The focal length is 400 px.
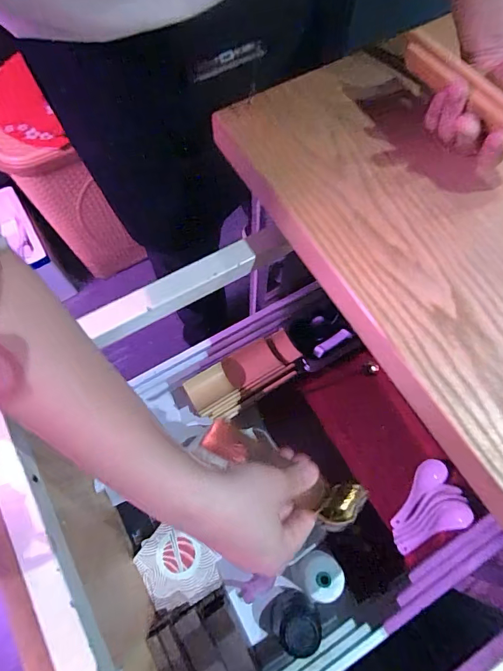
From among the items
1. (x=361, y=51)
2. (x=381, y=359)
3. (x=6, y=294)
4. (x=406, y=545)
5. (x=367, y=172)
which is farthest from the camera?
(x=406, y=545)

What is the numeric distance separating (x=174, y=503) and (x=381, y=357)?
0.211m

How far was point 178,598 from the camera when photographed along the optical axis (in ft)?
1.957

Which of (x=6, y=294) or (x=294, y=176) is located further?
(x=294, y=176)

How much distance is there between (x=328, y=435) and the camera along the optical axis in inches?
28.39

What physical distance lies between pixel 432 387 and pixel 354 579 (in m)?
0.454

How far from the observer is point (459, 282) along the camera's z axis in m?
0.357

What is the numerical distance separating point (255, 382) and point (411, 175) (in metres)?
0.385

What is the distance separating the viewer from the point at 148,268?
3.759 feet

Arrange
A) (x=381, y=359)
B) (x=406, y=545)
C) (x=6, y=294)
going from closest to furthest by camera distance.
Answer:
(x=6, y=294), (x=381, y=359), (x=406, y=545)

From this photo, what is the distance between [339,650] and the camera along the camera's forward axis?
541 mm

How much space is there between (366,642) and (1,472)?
0.502 metres

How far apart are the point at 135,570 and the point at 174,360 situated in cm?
32.0

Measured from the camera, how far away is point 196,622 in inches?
21.06

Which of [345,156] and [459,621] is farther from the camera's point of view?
[459,621]

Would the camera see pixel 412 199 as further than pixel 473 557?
No

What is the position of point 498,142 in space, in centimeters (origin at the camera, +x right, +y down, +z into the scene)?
(20.5, -15.9, 33.1)

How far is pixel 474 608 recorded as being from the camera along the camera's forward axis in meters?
0.521

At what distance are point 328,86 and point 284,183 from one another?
5.73 inches

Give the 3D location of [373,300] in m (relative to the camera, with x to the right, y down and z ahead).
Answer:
(0.107, -0.030, 0.350)

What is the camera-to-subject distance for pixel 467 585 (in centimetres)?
54.4

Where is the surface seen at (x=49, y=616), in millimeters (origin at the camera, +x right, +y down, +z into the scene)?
(-167, 232, 330)

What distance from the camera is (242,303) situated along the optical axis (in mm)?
1029
